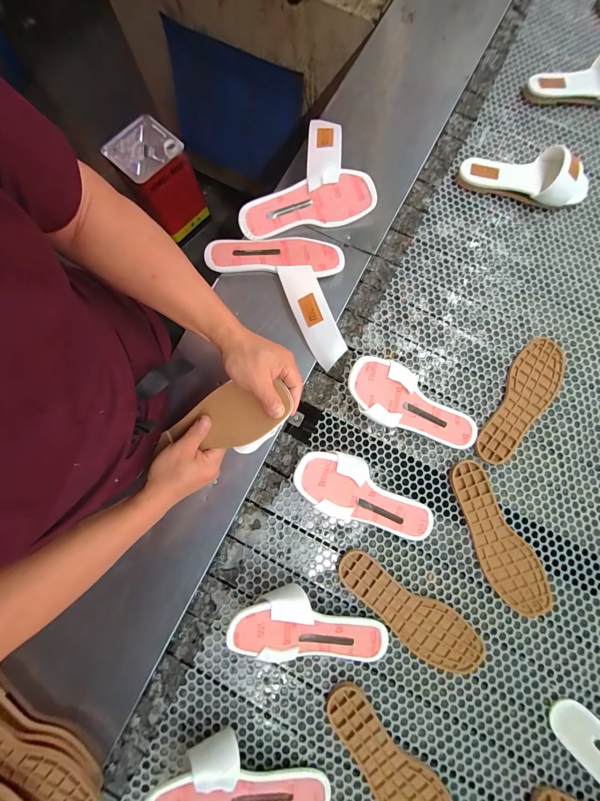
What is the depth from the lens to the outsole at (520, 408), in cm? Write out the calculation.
Edges: (552, 341), (494, 464)
Physical size across the line of sight ≈ 24.7 cm
Size in the image = √((552 - 494)² + (464 - 341)²) = 136 px
Focal length ≈ 290 px
Distance = focal length × physical size / size in the image = 290 × 24.7 / 136 = 52.7 cm
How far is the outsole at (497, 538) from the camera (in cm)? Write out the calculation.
Edges: (452, 468), (543, 615)
Physical size across the line of sight ≈ 28.7 cm
Size in the image = √((543 - 452)² + (615 - 468)²) = 173 px
Distance = focal length × physical size / size in the image = 290 × 28.7 / 173 = 48.1 cm
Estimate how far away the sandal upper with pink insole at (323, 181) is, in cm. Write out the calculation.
Edges: (340, 125), (249, 239)
Physical size across the line of sight ≈ 28.1 cm
Size in the image = √((340 - 249)² + (239 - 125)²) = 146 px
Distance = focal length × physical size / size in the image = 290 × 28.1 / 146 = 55.8 cm
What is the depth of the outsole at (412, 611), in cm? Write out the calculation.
Edges: (343, 554), (476, 669)
Physical size across the line of sight ≈ 28.3 cm
Size in the image = √((476 - 343)² + (669 - 554)²) = 176 px
Distance = focal length × physical size / size in the image = 290 × 28.3 / 176 = 46.6 cm
